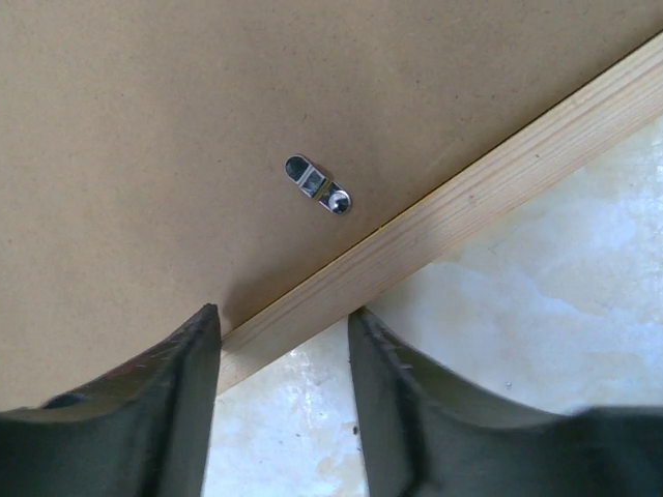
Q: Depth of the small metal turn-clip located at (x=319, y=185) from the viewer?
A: The depth is 14.0 cm.
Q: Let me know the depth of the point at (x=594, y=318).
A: It's roughly 13.0 cm from the lens.
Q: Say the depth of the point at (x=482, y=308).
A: Depth: 13.7 cm.
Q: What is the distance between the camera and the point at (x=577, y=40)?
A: About 11.7 cm from the camera.
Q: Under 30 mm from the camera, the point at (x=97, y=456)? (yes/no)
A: No
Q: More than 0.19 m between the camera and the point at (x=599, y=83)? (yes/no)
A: No
